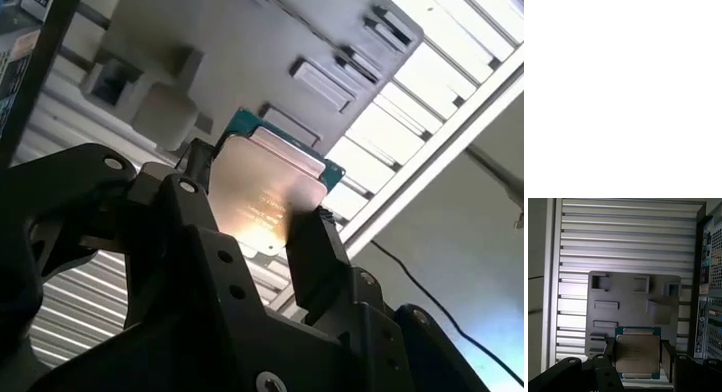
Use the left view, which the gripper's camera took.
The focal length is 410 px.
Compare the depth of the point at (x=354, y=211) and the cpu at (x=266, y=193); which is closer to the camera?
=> The cpu at (x=266, y=193).
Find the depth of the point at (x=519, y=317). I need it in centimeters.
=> Around 175.7 centimeters.
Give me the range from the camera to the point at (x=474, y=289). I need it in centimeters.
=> Around 165.4 centimeters.
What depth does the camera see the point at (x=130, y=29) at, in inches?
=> Around 12.7 inches.
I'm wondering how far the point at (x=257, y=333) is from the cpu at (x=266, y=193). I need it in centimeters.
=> Around 7.0 centimeters.
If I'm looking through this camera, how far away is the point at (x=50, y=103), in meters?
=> Around 0.354 meters.
